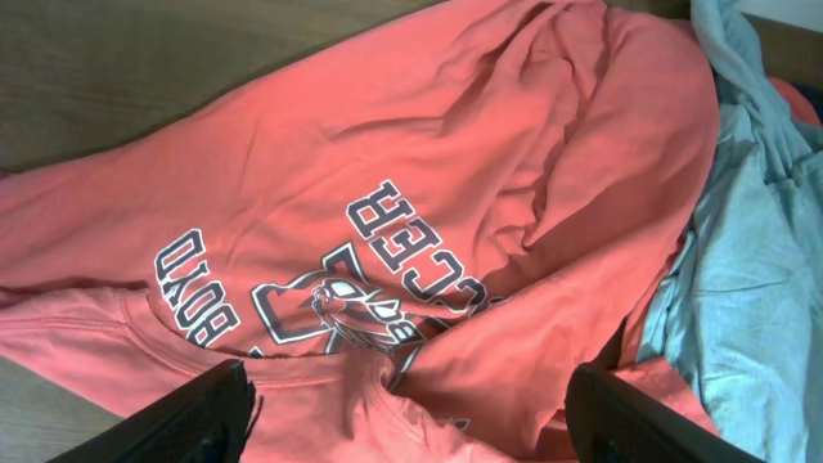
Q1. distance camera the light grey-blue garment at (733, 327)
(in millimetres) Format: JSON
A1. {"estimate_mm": 334}

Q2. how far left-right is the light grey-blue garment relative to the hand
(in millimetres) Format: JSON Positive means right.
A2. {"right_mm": 262}

